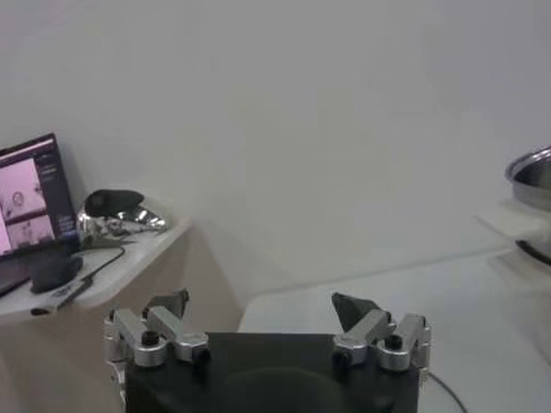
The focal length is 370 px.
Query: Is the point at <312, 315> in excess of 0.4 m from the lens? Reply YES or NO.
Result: YES
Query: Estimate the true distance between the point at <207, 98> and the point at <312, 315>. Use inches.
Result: approx 18.7 in
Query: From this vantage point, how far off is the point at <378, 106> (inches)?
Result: About 27.8 in from the camera.
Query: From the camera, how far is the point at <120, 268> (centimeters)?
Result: Somewhere near 55.6 cm.
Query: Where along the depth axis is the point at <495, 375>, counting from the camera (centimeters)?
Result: Somewhere near 44.5 cm.
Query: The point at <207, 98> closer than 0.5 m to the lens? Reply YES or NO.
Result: NO
